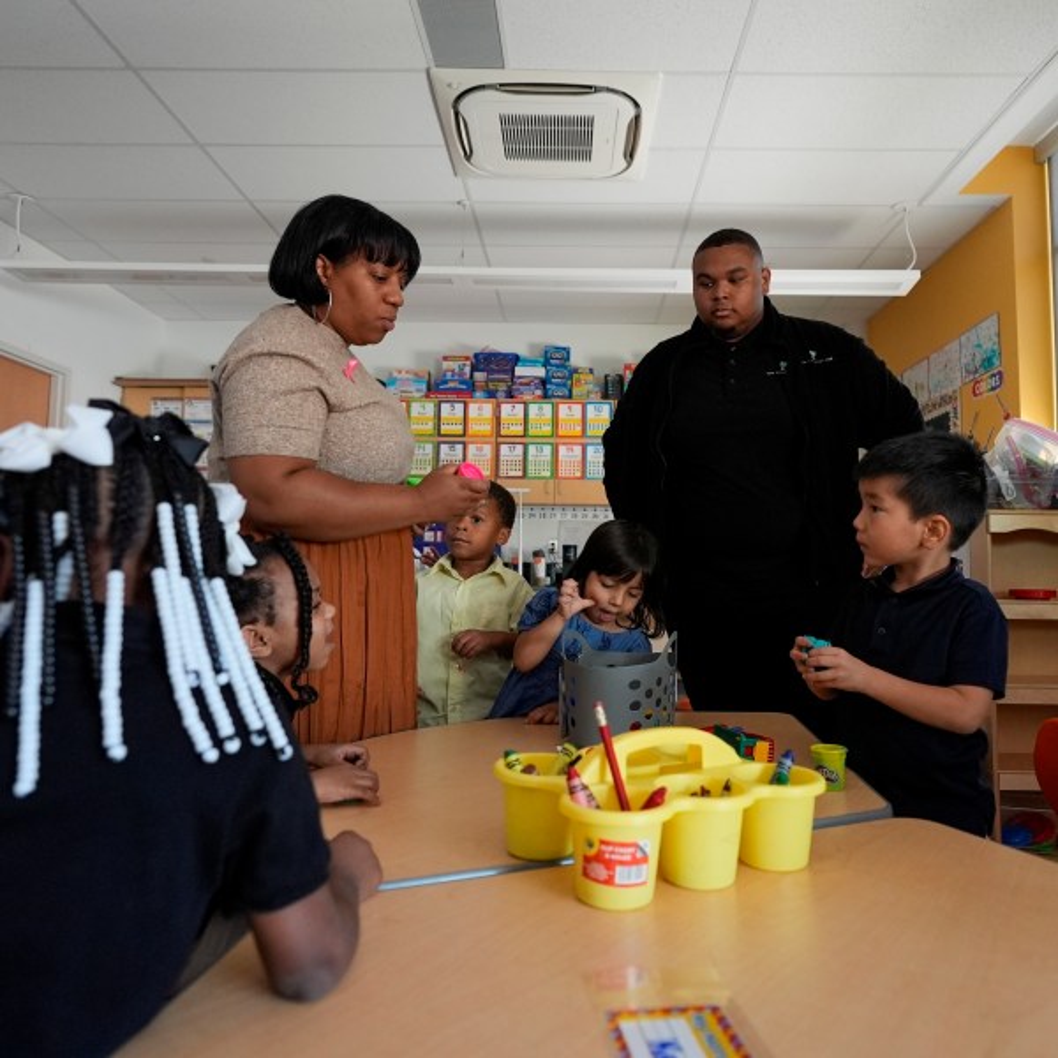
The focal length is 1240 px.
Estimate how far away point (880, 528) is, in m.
2.146
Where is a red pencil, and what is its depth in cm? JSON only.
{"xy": [612, 757], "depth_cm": 134.1}
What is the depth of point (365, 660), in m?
1.930
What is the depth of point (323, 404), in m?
1.848
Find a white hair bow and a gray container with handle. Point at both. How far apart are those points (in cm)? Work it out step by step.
White hair bow: pixel (230, 524), depth: about 120.6 cm
Gray container with handle: pixel (616, 690), depth: about 176.4 cm
Offset in the image plane: about 47.5 cm
Depth offset = 176.4 - 120.6 = 55.8 cm
Straight-line distance = sqrt(offset in the image plane^2 + depth offset^2) = sqrt(47.5^2 + 55.8^2) = 73.3 cm
